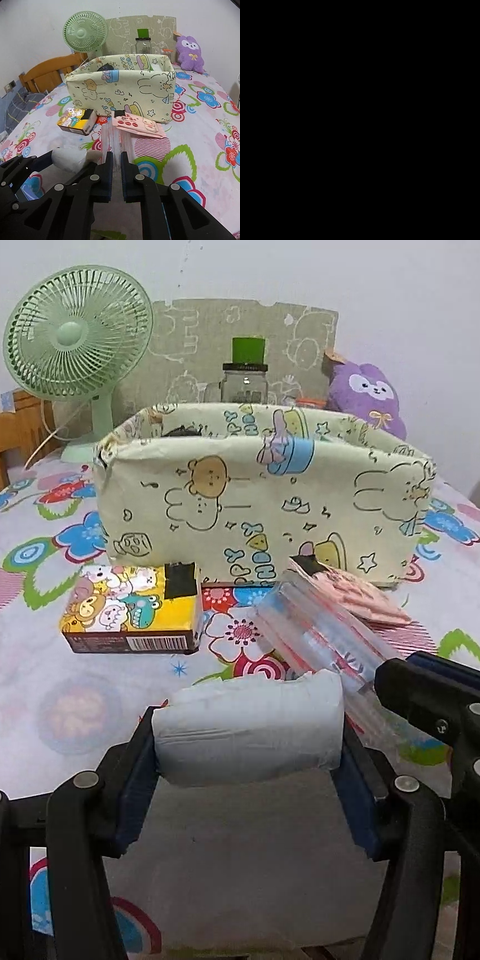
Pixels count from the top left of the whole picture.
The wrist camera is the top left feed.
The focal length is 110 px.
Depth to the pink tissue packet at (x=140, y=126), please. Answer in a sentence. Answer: In camera coordinates, the pink tissue packet at (x=140, y=126) has a depth of 16.9 cm.
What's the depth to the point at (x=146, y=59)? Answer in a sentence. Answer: From the viewpoint of this photo, the point at (x=146, y=59) is 25.5 cm away.
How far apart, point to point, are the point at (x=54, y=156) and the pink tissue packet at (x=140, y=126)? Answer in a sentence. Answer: The estimated distance from the pink tissue packet at (x=140, y=126) to the point at (x=54, y=156) is 12.9 cm.
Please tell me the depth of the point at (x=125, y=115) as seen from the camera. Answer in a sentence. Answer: By my estimate, the point at (x=125, y=115) is 17.9 cm from the camera.
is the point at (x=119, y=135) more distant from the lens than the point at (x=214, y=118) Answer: no
